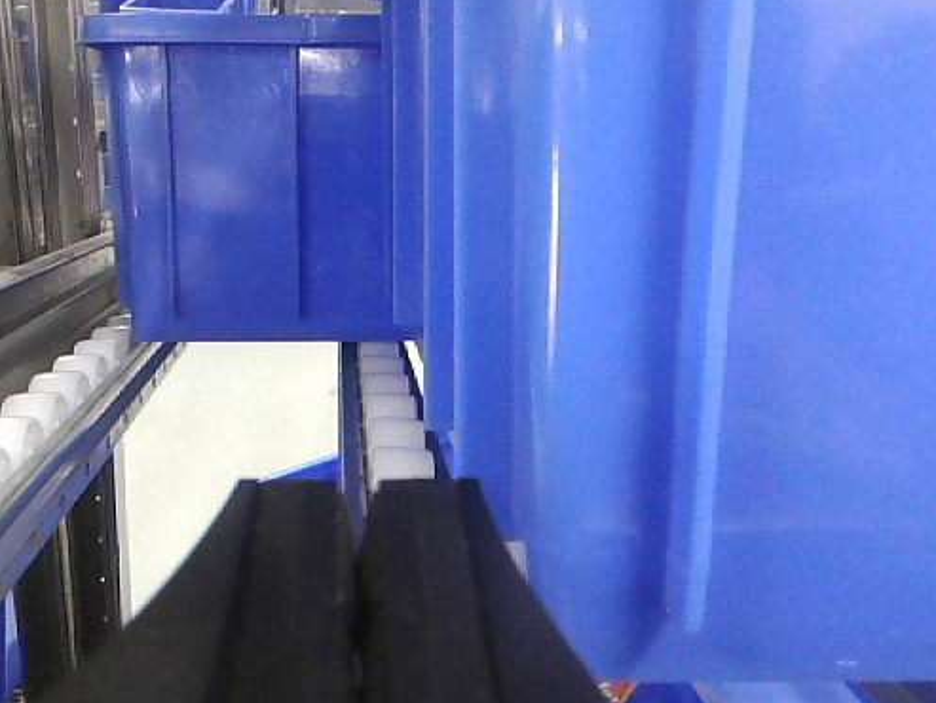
- Check whether the width of the blue crate near (255,187) is under 25cm.
- yes
- At what distance from the camera does the blue crate near (255,187) appear? Measure in cm. Roughly is fine.
- 50cm
